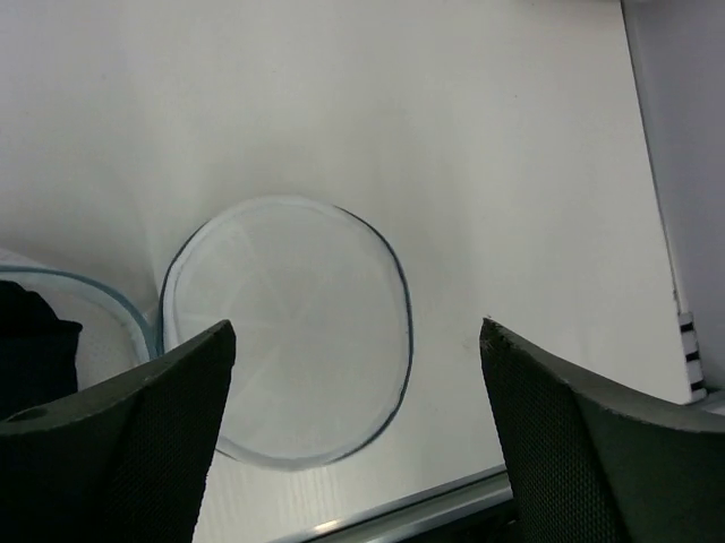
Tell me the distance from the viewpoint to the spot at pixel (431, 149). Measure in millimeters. 347 mm
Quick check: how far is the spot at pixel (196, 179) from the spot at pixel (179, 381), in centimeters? 21.6 cm
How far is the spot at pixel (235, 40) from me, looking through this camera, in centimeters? 30.6 cm
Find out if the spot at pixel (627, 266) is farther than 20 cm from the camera yes
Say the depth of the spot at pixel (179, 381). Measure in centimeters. 10.4 cm
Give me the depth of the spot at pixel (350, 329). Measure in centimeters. 31.6 cm
